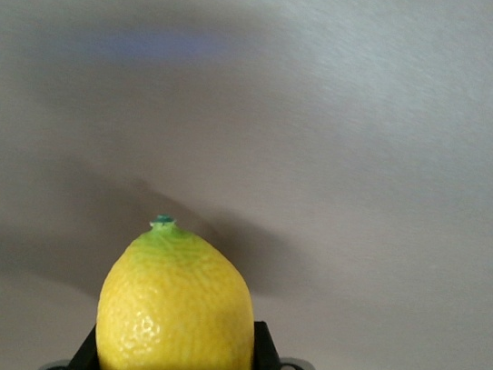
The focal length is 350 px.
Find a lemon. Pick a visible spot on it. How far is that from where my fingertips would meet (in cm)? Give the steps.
Where the fingertips would meet: pixel (181, 335), depth ≈ 16.4 cm
Lemon: pixel (175, 321), depth ≈ 10.7 cm
Ahead = object depth − fingertip depth = 10.7 − 16.4 = -5.7 cm
Right of the fingertips ≈ 0.2 cm
Down from the fingertips ≈ -2.5 cm
Distance = √(ahead² + right² + down²) = √((-5.7)² + 0.2² + (-2.5)²) = 6.2 cm
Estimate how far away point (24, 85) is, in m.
0.145
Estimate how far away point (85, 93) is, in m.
0.144
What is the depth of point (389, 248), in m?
0.159
